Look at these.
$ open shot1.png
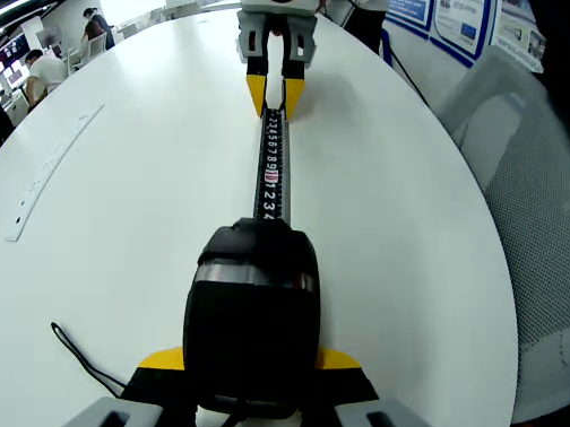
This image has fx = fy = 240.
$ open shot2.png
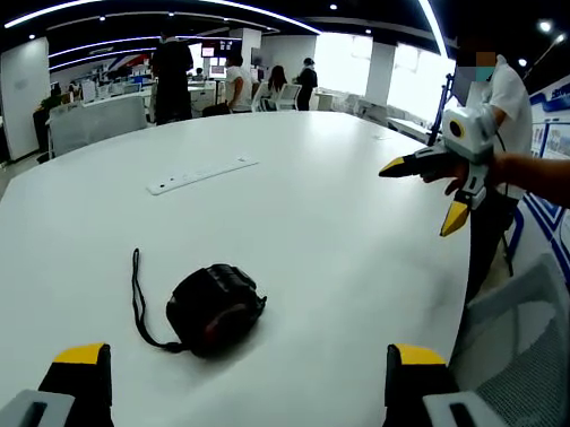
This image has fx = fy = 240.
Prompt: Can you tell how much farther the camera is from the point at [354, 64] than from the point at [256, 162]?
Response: Around 4131 mm.

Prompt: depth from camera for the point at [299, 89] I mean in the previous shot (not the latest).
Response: Around 235 mm.

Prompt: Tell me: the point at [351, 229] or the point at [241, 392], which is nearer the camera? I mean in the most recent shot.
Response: The point at [241, 392].

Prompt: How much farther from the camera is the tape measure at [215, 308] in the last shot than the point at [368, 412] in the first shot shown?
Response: 131 mm.

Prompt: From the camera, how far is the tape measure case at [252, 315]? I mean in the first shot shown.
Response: Around 71 mm.

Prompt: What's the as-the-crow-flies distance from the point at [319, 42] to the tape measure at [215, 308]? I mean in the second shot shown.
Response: Around 6795 mm.

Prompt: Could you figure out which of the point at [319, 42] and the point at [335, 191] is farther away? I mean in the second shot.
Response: The point at [319, 42].

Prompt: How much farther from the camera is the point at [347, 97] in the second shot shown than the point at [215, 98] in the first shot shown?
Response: 4885 mm.

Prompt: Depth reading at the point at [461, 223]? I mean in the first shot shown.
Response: Around 194 mm.

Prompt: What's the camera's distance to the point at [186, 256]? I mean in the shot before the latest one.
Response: Around 164 mm.

